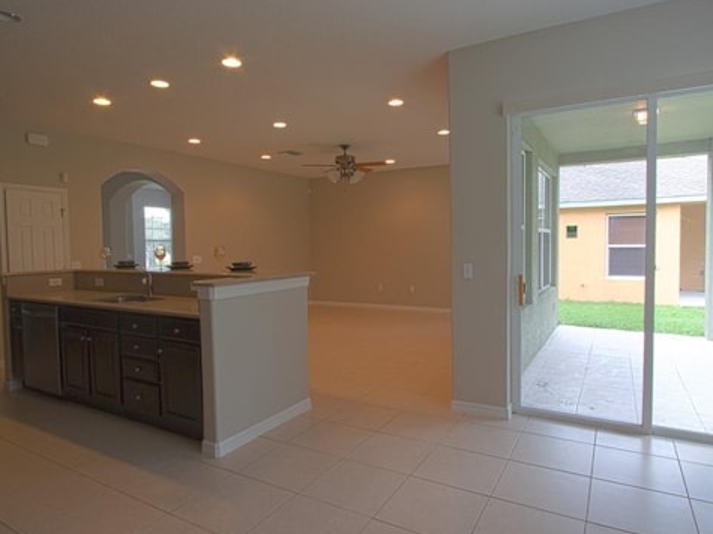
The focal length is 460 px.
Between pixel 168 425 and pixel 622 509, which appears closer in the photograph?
pixel 622 509

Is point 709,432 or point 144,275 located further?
point 144,275

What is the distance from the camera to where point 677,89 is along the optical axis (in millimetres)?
2770

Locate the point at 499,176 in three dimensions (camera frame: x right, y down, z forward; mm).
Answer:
(1071, -679, 3356)

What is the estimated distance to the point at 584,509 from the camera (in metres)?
2.27

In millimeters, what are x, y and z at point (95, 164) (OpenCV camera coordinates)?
(-3518, -1393, 6361)

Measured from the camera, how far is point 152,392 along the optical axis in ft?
11.1

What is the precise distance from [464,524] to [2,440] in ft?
10.6

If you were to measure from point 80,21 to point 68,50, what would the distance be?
0.56m

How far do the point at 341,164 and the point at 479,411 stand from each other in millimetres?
4065

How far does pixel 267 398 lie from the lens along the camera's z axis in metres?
3.40

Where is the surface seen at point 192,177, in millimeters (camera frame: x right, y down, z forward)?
(-2669, -1468, 7638)

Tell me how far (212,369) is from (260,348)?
427mm

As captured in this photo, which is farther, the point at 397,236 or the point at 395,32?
the point at 397,236

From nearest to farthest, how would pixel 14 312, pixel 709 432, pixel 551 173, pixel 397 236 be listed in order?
pixel 709 432, pixel 551 173, pixel 14 312, pixel 397 236

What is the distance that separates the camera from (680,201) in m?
3.10

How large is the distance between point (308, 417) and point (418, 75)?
3057 mm

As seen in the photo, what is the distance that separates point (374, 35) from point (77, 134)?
185 inches

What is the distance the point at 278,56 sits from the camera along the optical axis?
11.9ft

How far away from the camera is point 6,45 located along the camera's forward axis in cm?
347

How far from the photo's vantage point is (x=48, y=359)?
4107 millimetres

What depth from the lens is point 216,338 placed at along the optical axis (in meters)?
2.97

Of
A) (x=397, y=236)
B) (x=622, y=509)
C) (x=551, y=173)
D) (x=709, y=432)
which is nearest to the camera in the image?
(x=622, y=509)
